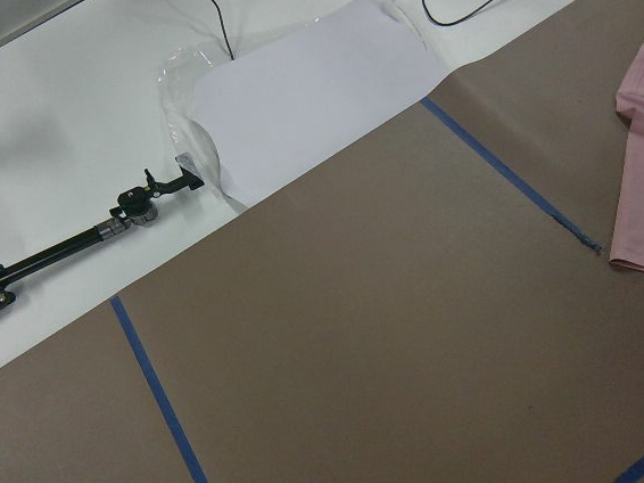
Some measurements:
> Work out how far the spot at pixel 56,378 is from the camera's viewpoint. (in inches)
20 inches
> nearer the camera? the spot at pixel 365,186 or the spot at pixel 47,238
the spot at pixel 365,186
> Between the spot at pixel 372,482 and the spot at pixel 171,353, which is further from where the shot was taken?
the spot at pixel 171,353
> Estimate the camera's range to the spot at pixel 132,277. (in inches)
27 inches
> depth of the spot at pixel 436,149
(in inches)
22 inches
